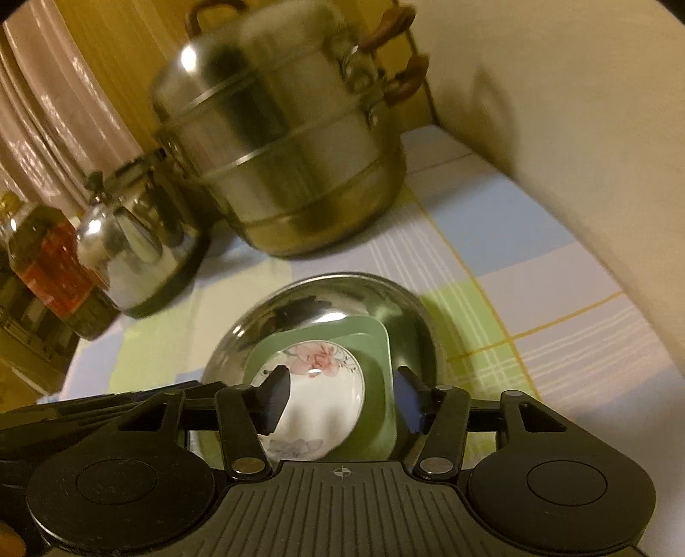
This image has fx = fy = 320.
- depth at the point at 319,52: 8.9 inches.
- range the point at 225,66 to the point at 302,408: 12.2 inches.
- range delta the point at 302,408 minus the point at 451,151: -7.1 inches.
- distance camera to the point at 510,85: 9.8 inches.
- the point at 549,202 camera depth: 11.2 inches.
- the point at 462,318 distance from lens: 9.9 inches.
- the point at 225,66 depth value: 8.7 inches.
